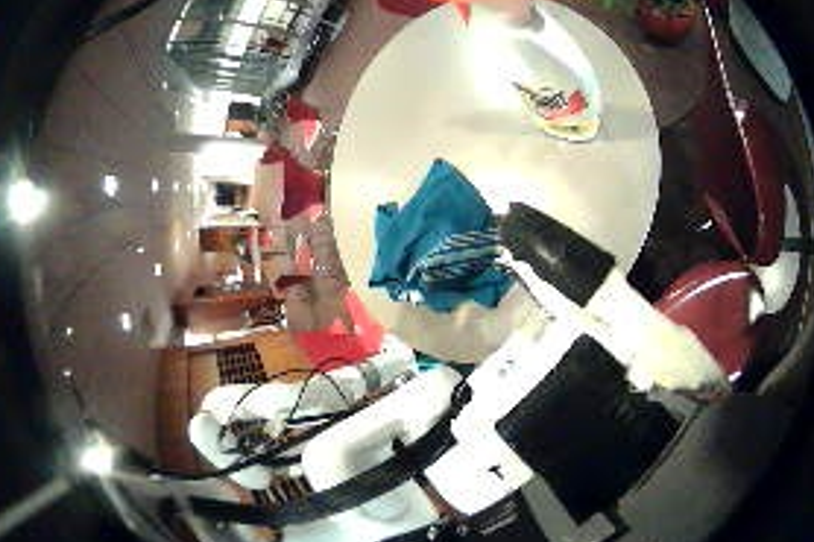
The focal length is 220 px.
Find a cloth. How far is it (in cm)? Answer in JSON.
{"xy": [437, 241], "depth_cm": 35.7}
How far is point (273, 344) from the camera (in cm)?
348.7
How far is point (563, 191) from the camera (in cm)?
29.7
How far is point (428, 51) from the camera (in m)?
0.458
